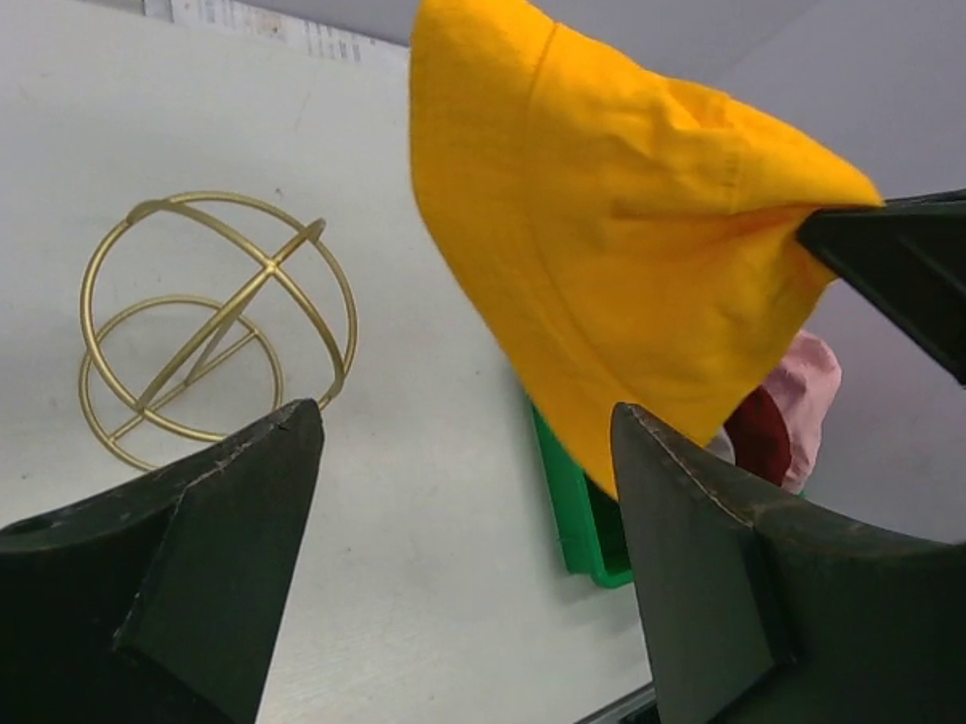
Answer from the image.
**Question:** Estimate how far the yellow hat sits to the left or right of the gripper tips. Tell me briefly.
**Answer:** Around 0.056 metres to the right.

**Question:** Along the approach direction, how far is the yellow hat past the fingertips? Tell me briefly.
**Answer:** 0.121 metres forward.

